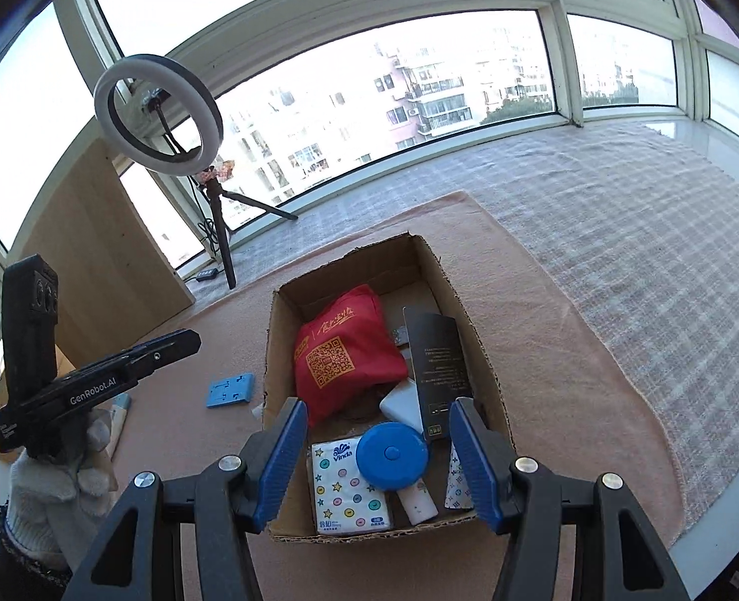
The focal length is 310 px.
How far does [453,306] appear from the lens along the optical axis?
0.248m

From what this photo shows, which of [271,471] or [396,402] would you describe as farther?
[396,402]

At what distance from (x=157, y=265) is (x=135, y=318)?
0.158m

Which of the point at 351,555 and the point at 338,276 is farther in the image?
the point at 338,276

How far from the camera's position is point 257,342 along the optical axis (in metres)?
0.389

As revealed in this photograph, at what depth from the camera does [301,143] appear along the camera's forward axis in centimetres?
57.1

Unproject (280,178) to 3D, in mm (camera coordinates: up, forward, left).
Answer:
(265, 607, 191)

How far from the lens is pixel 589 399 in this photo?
193 mm

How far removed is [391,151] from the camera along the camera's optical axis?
1.999ft

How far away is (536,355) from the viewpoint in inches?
9.44

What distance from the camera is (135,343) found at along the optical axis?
1.865 ft

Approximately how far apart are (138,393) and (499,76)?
983 millimetres

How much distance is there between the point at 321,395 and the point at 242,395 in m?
0.137

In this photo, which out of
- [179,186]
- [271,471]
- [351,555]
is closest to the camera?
[271,471]

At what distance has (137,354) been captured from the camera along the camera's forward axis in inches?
5.86

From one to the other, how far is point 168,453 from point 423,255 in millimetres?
412

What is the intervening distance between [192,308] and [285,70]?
1.669ft

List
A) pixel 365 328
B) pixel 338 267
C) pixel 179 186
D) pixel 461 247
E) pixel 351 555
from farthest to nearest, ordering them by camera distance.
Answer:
pixel 179 186 → pixel 461 247 → pixel 338 267 → pixel 365 328 → pixel 351 555

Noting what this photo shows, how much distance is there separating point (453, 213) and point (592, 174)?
0.274m

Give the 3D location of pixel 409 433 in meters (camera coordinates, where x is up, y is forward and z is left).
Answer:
(-0.092, 0.198, -0.027)

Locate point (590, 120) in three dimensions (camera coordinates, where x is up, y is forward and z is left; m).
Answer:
(0.478, 0.535, -0.556)

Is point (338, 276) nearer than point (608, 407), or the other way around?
point (608, 407)

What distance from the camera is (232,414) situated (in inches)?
12.59
